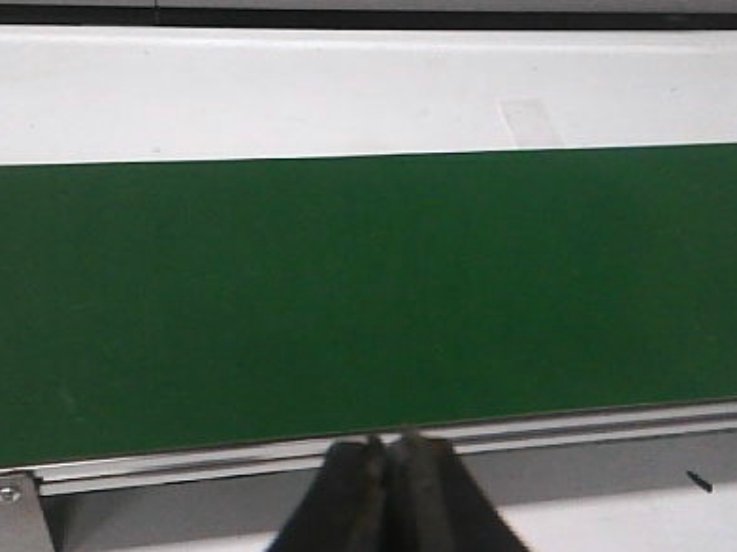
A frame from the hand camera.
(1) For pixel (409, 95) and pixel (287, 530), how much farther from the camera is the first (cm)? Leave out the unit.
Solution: 48.4
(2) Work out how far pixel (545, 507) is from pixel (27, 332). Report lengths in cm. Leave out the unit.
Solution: 22.6
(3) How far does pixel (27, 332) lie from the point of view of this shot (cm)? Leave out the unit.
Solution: 35.0
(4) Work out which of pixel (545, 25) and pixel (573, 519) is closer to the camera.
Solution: pixel (573, 519)
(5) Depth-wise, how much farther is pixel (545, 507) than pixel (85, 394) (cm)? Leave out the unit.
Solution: 6.6
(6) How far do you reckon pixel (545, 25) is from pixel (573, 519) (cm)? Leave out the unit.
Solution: 37.2
